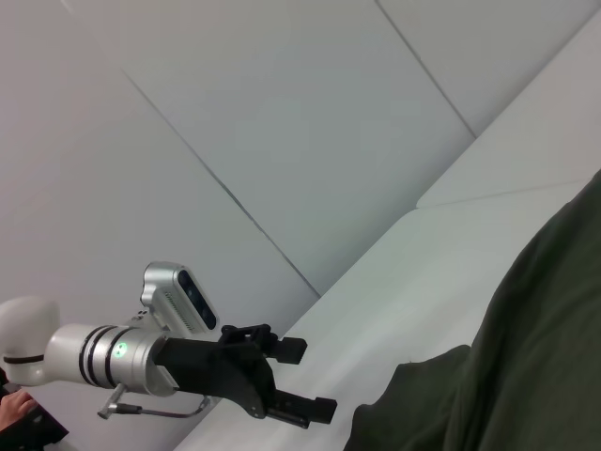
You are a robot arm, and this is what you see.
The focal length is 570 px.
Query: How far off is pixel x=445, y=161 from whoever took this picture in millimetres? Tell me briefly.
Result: Approximately 1025 millimeters.
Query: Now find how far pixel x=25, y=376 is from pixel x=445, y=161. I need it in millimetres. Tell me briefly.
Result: About 751 millimeters apart.
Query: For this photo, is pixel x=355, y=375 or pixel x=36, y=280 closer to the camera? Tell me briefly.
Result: Pixel x=355, y=375 is the nearer one.
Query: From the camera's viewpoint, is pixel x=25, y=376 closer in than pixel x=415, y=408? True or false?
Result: false
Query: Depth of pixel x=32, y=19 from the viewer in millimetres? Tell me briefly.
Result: About 838 millimeters from the camera.
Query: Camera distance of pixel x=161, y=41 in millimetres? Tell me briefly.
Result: Roughly 892 millimeters.
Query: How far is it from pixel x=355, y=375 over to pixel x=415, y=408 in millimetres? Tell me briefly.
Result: Roughly 144 millimeters in a straight line.
